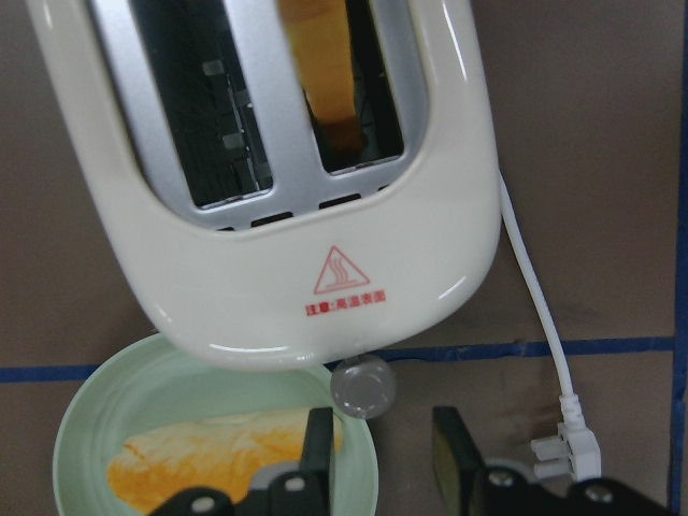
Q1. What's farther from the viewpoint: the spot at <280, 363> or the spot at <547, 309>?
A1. the spot at <547, 309>

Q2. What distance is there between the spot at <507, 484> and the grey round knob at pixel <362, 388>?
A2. 7.7 centimeters

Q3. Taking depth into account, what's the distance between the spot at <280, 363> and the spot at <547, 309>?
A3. 21.6 centimeters

